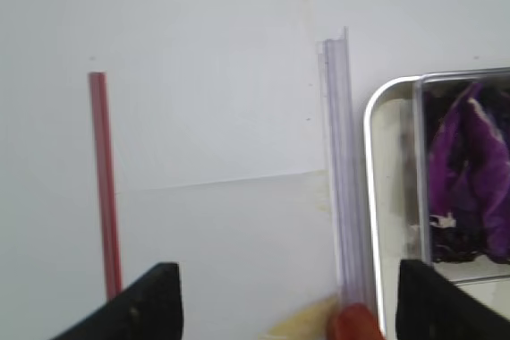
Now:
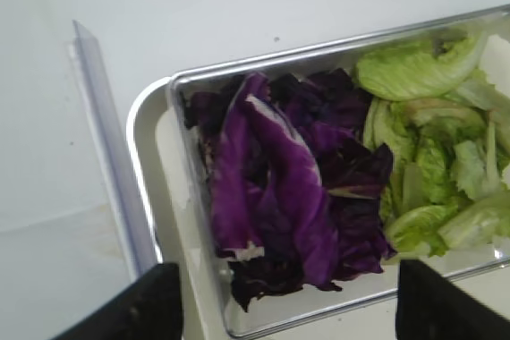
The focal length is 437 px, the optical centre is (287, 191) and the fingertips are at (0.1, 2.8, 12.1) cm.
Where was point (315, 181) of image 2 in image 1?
[508, 173]
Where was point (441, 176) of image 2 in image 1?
out of view
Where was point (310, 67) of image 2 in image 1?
[506, 83]
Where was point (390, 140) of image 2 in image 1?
out of view
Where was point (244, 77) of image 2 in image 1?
[469, 84]
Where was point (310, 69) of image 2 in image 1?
[505, 84]
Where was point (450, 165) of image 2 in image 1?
out of view
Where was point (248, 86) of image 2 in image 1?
[470, 91]
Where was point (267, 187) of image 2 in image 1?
[461, 173]
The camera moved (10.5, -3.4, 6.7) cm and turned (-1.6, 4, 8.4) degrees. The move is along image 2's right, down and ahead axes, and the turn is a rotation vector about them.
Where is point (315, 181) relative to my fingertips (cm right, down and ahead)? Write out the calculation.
Match in image 1: (508, 173)
Lens distortion: small
Corrected for the turn = (508, 173) rotated by (1.6, -4, -8.4) degrees = (466, 133)
Parallax in x = 466 − 315 = 151 px
Pixels from centre = 466 − 287 = 179 px
Depth = (focal length × move right − pixels from centre × move ahead) ÷ parallax = (437 × 10.5 − 179 × 6.7) ÷ 151 = (4588.5 − 1199.3) ÷ 151 = 3389.2 ÷ 151 = 22.4 cm
Right of the camera = (x − centre x) × depth ÷ focal length = (315 − 287) × 22.4 ÷ 437 = 1.4 cm
Down from the camera = (y − centre y) × depth ÷ focal length = (181 − 191) × 22.4 ÷ 437 = -0.5 cm
Offset = (right, down, depth) − fingertips = (1.4, -0.5, 22.4) − (0.1, 2.8, 12.1) = (1.3, -3.3, 10.3) cm
Between the fingers? no
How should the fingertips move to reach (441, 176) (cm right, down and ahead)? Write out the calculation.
Match in image 1: out of view, so can't triangulate
Estimated depth ≈ 25.5 cm
Right of the camera = (x − centre x) × depth ÷ focal length = (441 − 287) × 25.5 ÷ 437 = 9.0 cm
Down from the camera = (y − centre y) × depth ÷ focal length = (176 − 191) × 25.5 ÷ 437 = -0.9 cm
Offset = (right, down, depth) − fingertips = (9.0, -0.9, 25.5) − (0.1, 2.8, 12.1) = (8.9, -3.7, 13.4) cm
Between the fingers? no
